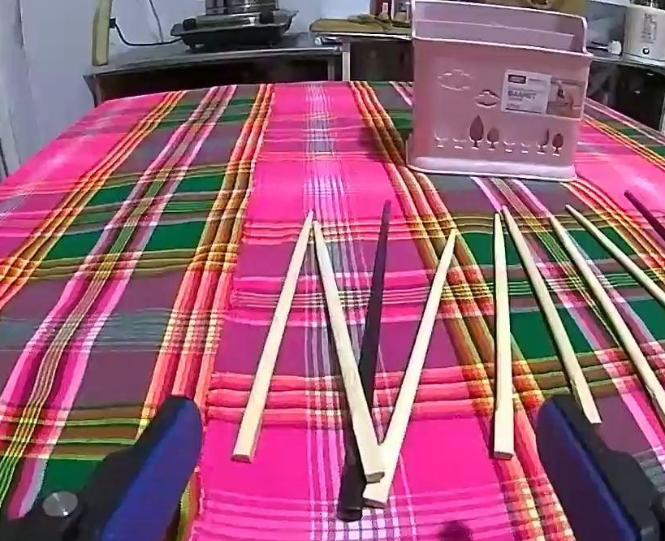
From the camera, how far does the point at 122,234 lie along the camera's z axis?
0.315 metres

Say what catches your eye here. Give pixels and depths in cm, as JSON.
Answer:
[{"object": "pink utensil basket", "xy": [495, 106], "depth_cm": 36.1}, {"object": "plaid-covered table", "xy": [48, 317], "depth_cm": 23.7}]

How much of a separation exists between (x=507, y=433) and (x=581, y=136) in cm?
44.7

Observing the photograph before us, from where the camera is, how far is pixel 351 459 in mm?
166

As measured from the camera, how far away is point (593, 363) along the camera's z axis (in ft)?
0.656

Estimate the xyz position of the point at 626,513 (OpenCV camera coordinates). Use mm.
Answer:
(47, 40, 64)

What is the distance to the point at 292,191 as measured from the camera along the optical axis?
36.3 cm

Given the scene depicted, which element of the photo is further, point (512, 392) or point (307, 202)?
point (307, 202)

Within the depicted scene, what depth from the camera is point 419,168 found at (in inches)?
15.64

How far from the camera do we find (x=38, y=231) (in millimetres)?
324

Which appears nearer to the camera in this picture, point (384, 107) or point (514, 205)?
point (514, 205)

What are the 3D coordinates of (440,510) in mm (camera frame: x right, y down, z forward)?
(34, 78, 147)

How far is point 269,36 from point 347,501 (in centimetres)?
130.9

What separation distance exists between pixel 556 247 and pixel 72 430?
0.281m

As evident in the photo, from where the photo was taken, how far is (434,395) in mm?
191

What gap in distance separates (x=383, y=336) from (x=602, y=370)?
10.1 cm

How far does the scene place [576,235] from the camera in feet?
0.989

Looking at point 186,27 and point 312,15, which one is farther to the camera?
point 312,15
